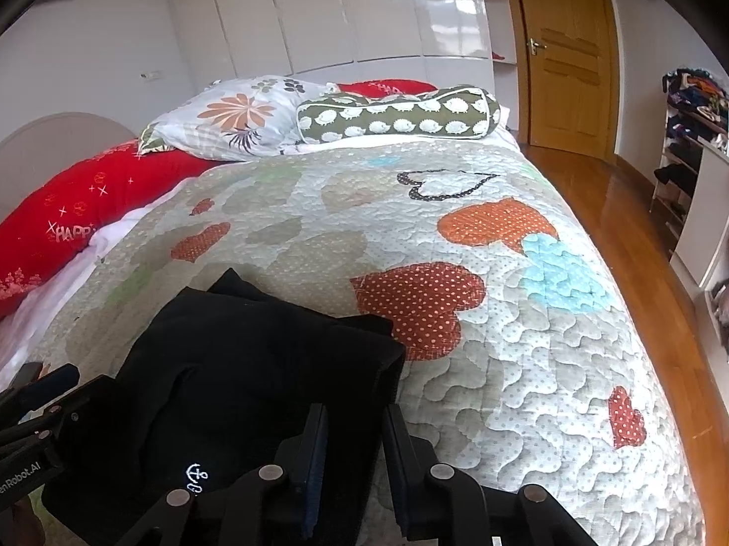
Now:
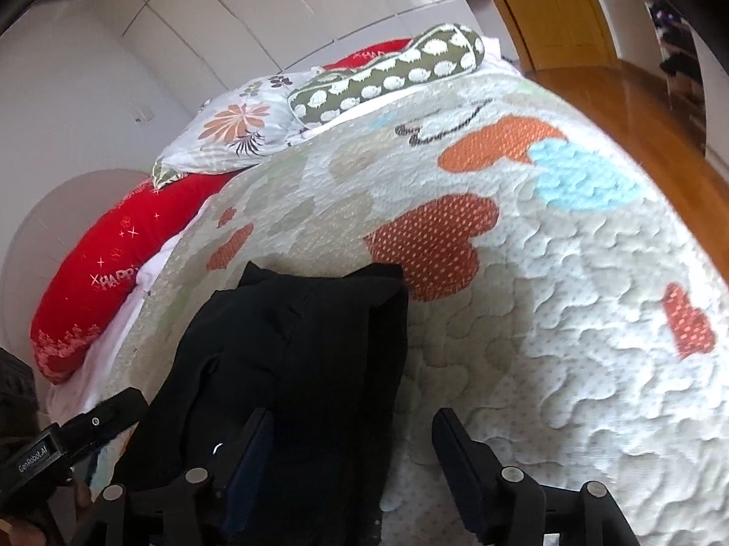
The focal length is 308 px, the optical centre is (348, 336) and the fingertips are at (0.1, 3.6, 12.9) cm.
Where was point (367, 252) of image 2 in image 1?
[353, 295]
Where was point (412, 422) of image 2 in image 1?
[383, 469]
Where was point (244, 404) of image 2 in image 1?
[234, 431]
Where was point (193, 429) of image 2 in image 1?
[158, 440]
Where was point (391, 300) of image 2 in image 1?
[394, 362]
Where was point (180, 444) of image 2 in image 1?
[140, 453]
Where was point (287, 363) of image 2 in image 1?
[287, 399]
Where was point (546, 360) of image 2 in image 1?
[507, 434]
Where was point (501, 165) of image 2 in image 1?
[496, 247]
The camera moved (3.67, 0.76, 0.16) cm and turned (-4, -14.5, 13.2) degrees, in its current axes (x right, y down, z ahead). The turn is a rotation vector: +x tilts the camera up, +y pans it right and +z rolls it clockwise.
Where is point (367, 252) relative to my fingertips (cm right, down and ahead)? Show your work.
Same point in image 1: (353, 295)
Lens distortion: small
Without the rotation = (353, 295) rotated by (4, 14.5, -13.2) degrees = (420, 262)
Disparity in x = 420 - 367 = 53 px
Pixels from centre = 420 - 348 = 72 px
Depth = (focal length * move right - pixels from centre * move ahead) / disparity = (308 * 3.67 - 72 * 0.16) / 53 = (1130.36 - 11.52) / 53 = 1118.84 / 53 = 21.1 cm
Right of the camera ~ 1.4 cm
Down from the camera ~ -5.9 cm
From the fingertips = (right, down, depth) - fingertips = (1.4, -5.9, 21.1) - (0.1, 3.6, 12.9) = (1.3, -9.5, 8.2) cm
Would closing now pinch that exact spot? no
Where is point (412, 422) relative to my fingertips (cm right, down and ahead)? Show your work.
Same point in image 1: (383, 469)
Lens distortion: small
Without the rotation = (383, 469) rotated by (4, 14.5, -13.2) degrees = (493, 432)
Disparity in x = 493 - 412 = 81 px
Pixels from centre = 493 - 348 = 145 px
Depth = (focal length * move right - pixels from centre * move ahead) / disparity = (308 * 3.67 - 145 * 0.16) / 81 = (1130.36 - 23.2) / 81 = 1107.16 / 81 = 13.7 cm
Right of the camera ~ 3.0 cm
Down from the camera ~ 4.0 cm
From the fingertips = (right, down, depth) - fingertips = (3.0, 4.0, 13.7) - (0.1, 3.6, 12.9) = (2.9, 0.4, 0.8) cm
Would closing now pinch that exact spot? maybe
